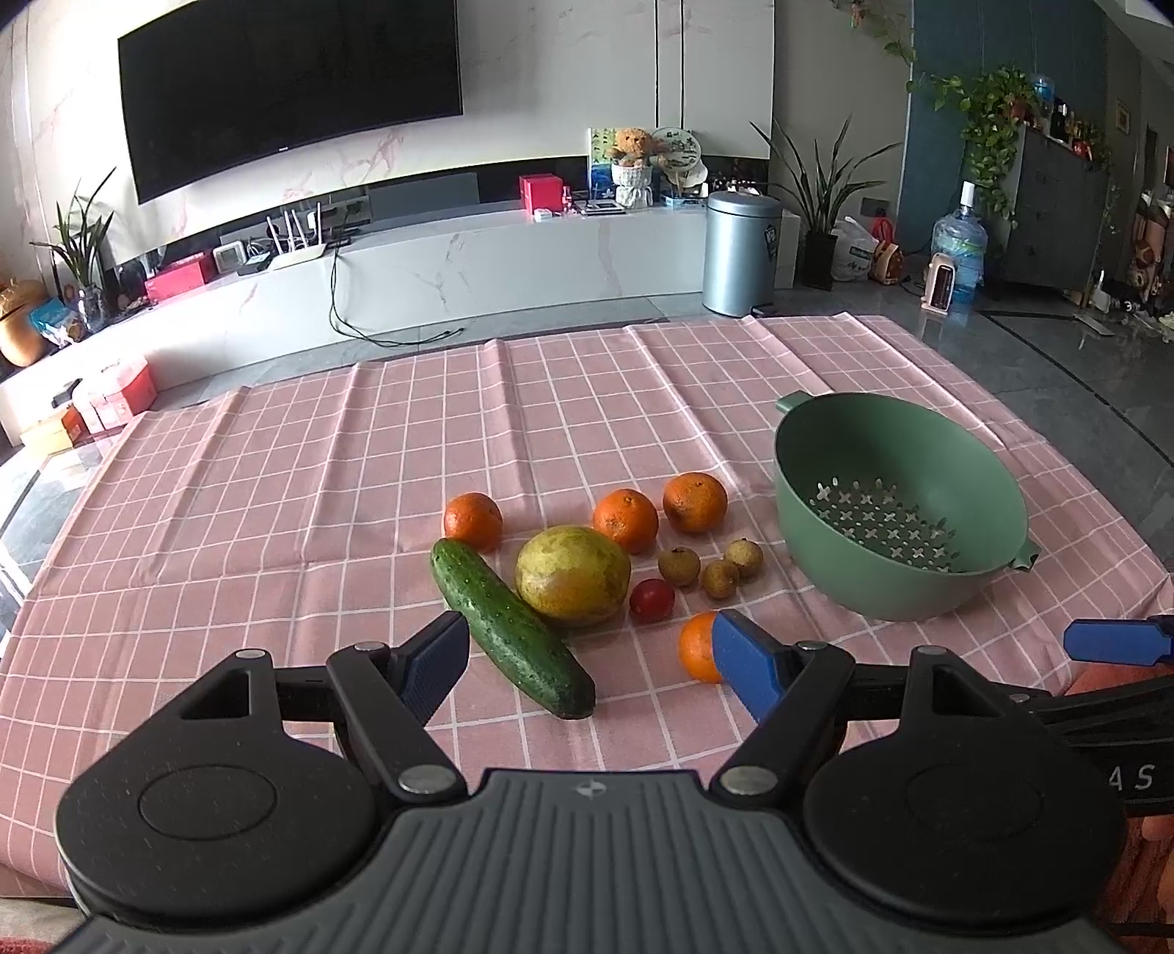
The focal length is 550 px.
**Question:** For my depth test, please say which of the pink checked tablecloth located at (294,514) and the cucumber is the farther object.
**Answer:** pink checked tablecloth

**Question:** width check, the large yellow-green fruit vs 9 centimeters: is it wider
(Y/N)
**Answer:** N

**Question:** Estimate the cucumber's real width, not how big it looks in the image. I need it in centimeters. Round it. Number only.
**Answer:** 4

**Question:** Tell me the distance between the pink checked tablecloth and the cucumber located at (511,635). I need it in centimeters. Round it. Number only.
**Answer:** 25

